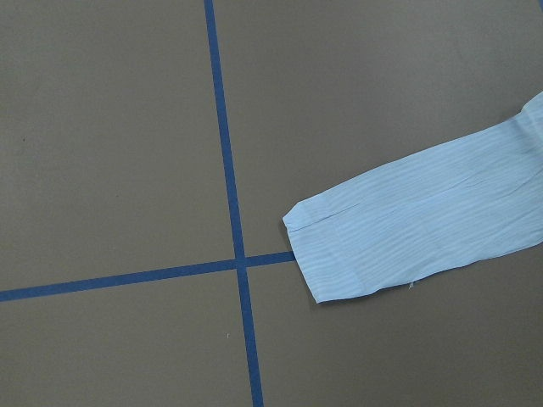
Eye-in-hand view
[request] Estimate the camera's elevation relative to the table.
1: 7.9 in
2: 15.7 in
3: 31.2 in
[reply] 2
